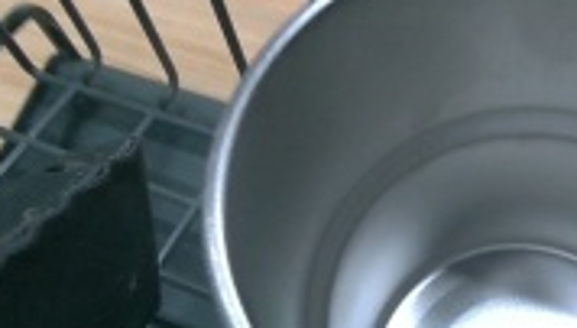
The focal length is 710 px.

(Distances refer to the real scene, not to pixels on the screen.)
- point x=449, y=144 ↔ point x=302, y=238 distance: 33 millimetres
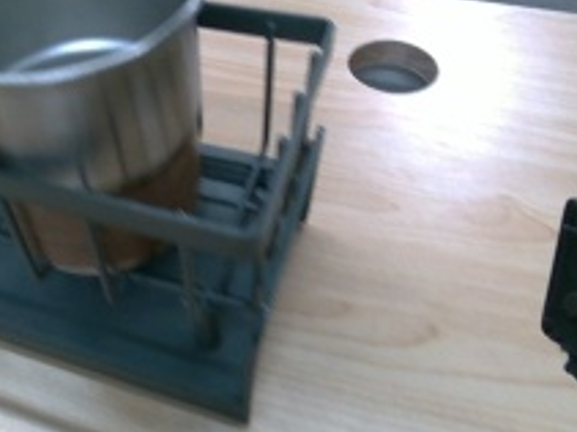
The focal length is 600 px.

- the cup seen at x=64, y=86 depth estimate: 121 millimetres
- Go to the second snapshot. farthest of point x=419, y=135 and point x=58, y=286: point x=419, y=135
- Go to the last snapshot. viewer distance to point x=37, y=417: 204 millimetres
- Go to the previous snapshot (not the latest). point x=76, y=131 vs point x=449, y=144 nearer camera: point x=449, y=144
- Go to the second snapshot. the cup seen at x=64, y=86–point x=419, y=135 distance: 219 millimetres
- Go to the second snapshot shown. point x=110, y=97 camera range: 129 millimetres
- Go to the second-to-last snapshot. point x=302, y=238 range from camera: 105 millimetres
